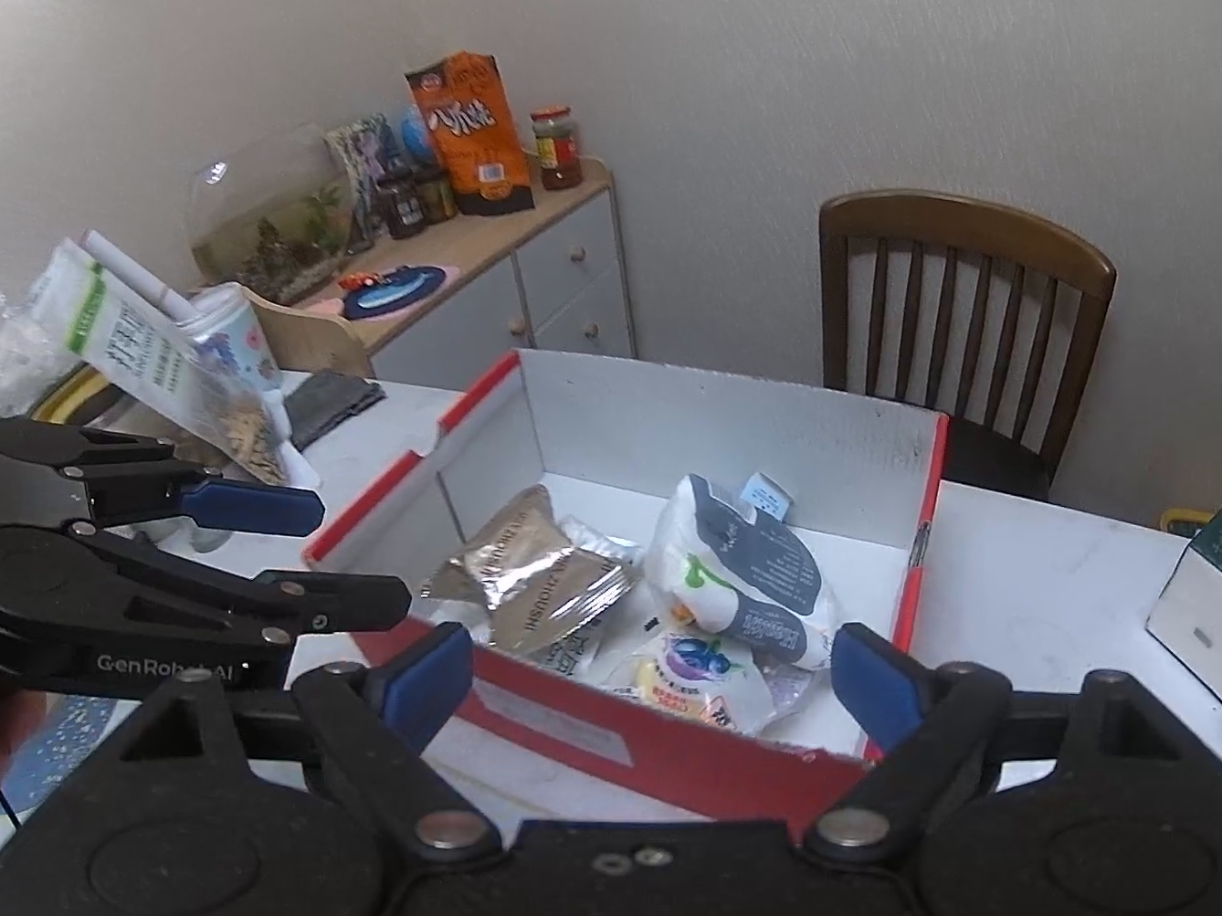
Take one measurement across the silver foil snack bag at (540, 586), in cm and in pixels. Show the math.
True size ≈ 7.7 cm
Opposite edges: (478, 532), (586, 626)
Apparent size = √((586 − 478)² + (626 − 532)²) = 143 px
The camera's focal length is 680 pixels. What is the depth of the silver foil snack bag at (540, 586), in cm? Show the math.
Depth = focal length × true size / apparent size = 680 × 7.7 / 143 = 36.6 cm
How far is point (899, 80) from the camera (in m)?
0.797
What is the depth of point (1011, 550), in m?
0.400
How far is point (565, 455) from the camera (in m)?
0.487
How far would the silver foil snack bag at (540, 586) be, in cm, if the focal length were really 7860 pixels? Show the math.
Depth = focal length × true size / apparent size = 7860 × 7.7 / 143 = 423.2 cm
